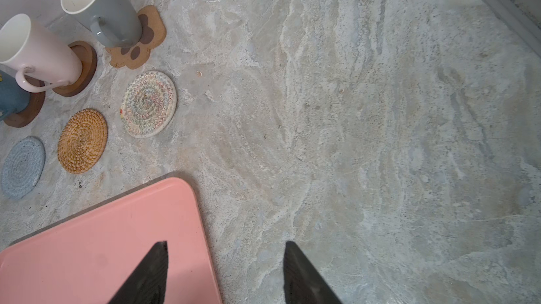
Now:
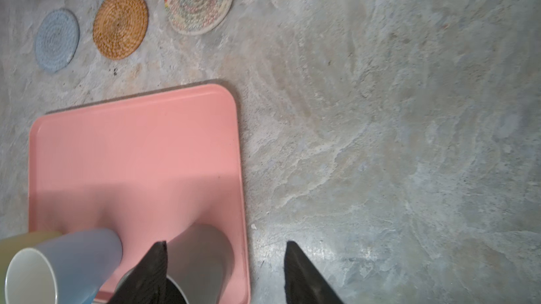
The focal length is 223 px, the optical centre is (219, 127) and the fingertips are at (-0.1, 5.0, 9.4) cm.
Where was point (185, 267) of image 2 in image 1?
out of view
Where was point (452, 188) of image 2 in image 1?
[399, 226]
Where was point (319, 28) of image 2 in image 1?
[250, 110]
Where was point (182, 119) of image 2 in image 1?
[147, 218]
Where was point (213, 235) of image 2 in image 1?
out of view
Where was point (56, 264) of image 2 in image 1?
out of view
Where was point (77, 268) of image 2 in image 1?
out of view
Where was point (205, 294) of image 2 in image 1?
out of view
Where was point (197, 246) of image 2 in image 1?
out of view
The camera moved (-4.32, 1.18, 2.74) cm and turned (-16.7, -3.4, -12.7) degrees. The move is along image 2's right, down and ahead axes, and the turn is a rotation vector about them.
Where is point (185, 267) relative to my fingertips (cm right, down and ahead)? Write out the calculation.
Same point in image 1: out of view, so can't triangulate
Estimated depth ≈ 19.5 cm
Right of the camera ≈ -2.9 cm
Down from the camera ≈ 11.4 cm
From the fingertips = (right, down, depth) − fingertips = (-2.9, 11.4, 19.5) − (-0.1, 5.0, 9.4) = (-2.8, 6.4, 10.1) cm
Between the fingers? no
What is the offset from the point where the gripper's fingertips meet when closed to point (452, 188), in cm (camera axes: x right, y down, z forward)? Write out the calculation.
Same point in image 1: (399, 226)
Lens distortion: small
Without the rotation = (399, 226) rotated by (16.7, 3.4, 12.7) degrees = (383, 194)
Parallax in x = 383 − 452 = -69 px
Pixels from centre = 383 − 219 = 164 px
Depth = (focal length × move right − pixels from centre × move ahead) ÷ parallax = (223 × (-4.32) − 164 × 2.74) ÷ (-69) = (-963.36 − 449.36) ÷ (-69) = -1412.72 ÷ (-69) = 20.5 cm
Right of the camera ≈ 21.5 cm
Down from the camera ≈ 5.1 cm
From the fingertips = (right, down, depth) − fingertips = (21.5, 5.1, 20.5) − (-0.1, 5.0, 9.4) = (21.6, 0.1, 11.1) cm
Between the fingers? no
